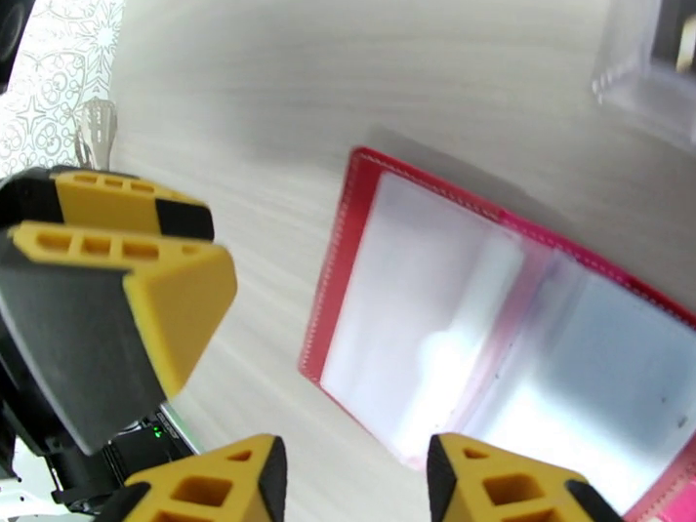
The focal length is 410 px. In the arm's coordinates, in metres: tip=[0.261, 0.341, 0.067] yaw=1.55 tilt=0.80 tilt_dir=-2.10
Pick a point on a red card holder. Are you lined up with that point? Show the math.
Red card holder: pixel (462, 317)
Spot straight below the gripper: (469, 388)
Offset right in the picture: about -0.004 m
Offset up in the picture: about 0.024 m
Picture right, in the arm's axes = (cos(yaw), sin(yaw)) = (cos(1.55), sin(1.55)) = (0.021, 1.000)
Picture up, in the arm's axes = (-sin(yaw), cos(yaw)) = (-1.000, 0.021)
Move = offset right * picture right + offset up * picture up = -0.004 * (0.021, 1.000) + 0.024 * (-1.000, 0.021) = (-0.024, -0.003) m
Goal = tip + move = (0.261, 0.341) + (-0.024, -0.003) = (0.237, 0.338) m
Distance to move = sqrt((-0.024)^2 + (-0.003)^2) = 0.024 m
Lined up (within 0.02 m)? 0.024 >= 0.02, so no
